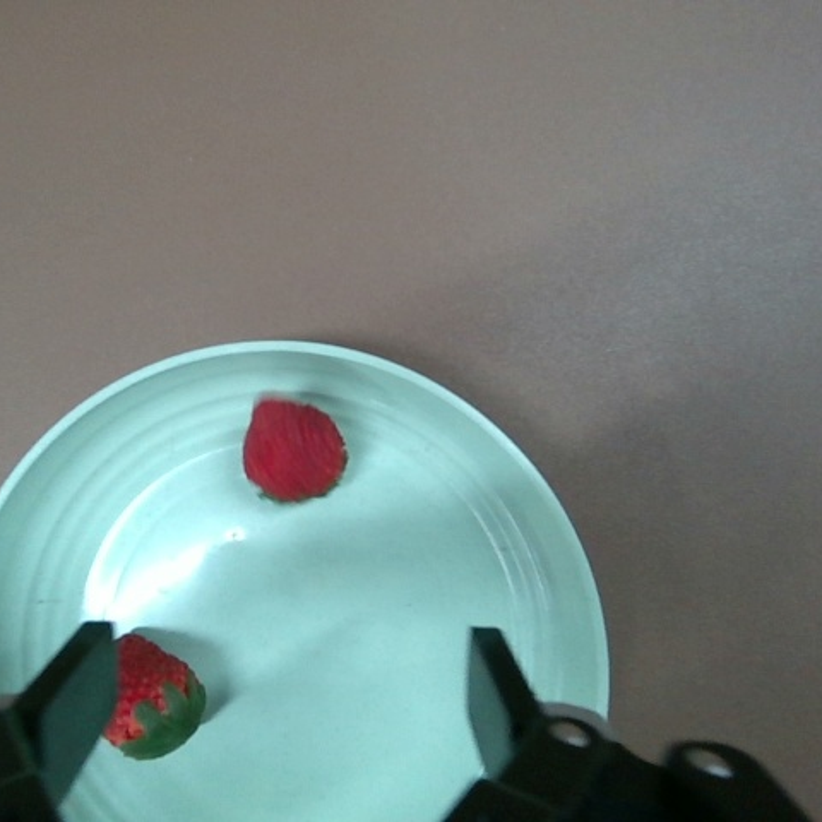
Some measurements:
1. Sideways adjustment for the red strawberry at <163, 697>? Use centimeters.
I'd say 4.0 cm left.
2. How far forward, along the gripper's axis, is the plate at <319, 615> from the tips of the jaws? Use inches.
The plate at <319, 615> is 2.1 in ahead.
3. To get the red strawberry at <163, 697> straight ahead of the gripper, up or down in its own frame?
It's down.
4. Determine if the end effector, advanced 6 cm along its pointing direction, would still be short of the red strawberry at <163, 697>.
no
